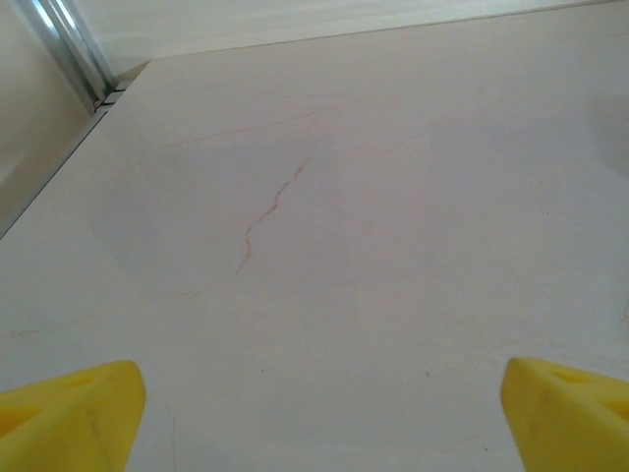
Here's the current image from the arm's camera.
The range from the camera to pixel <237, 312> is 19.5 centimetres.
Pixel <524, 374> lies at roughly 8.5 centimetres from the camera.
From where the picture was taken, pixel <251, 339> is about 18.3 centimetres away.
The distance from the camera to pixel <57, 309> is 21.5 centimetres.
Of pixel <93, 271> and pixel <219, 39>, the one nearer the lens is pixel <93, 271>.
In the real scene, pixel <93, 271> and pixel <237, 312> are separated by 10.1 centimetres, point to point.
